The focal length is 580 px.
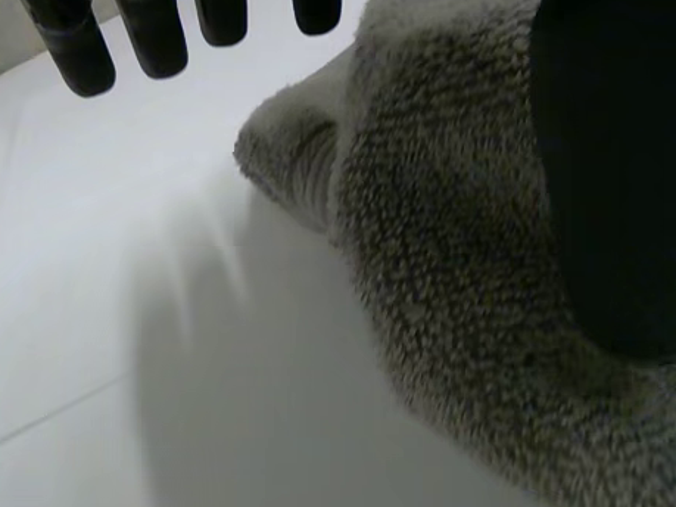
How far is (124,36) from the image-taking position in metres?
0.561

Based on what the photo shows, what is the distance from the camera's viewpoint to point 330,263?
0.782ft

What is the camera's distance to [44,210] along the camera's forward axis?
1.147 ft

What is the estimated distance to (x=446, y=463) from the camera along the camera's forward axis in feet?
0.550

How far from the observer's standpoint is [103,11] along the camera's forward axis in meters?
0.612

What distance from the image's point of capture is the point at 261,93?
36.9cm

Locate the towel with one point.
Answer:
(477, 252)

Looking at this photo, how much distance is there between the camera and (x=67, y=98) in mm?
483
